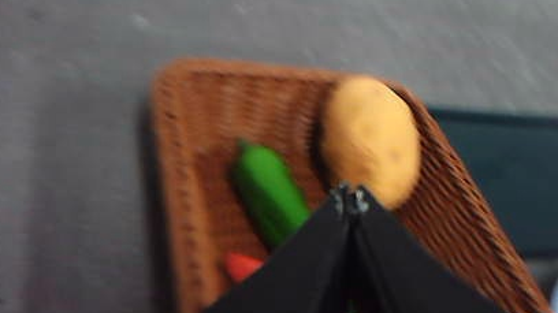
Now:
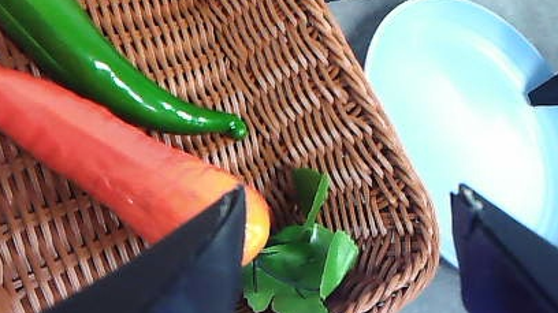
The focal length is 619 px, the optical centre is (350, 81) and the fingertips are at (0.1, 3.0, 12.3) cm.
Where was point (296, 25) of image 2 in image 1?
[483, 258]
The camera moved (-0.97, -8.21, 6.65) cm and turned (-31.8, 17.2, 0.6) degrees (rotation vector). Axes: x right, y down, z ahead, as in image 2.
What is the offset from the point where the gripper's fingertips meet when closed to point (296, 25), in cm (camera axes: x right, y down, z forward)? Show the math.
In image 1: (483, 258)
Lens distortion: small
With the camera's turn undone = (483, 258) rotated by (31.8, -17.2, -0.6) degrees = (290, -98)
Parallax in y = -98 - 25 = -123 px
Pixels from centre = -98 - 81 = -179 px
Depth = (focal length * move down - pixels from centre * move ahead) / parallax = (619 * (-8.21) - (-179) * 6.65) / (-123) = (-5081.99 - (-1190.35)) / (-123) = -3891.64 / (-123) = 31.6 cm
Right of the camera = (x - centre x) * depth / focal length = (296 - 350) * 31.6 / 619 = -2.8 cm
Down from the camera = (y - centre y) * depth / focal length = (25 - 81) * 31.6 / 619 = -2.9 cm
From the fingertips = (right, down, depth) - fingertips = (-2.8, -2.9, 31.6) - (0.1, 3.0, 12.3) = (-2.9, -5.9, 19.3) cm
Is that point where the fingertips would close? no
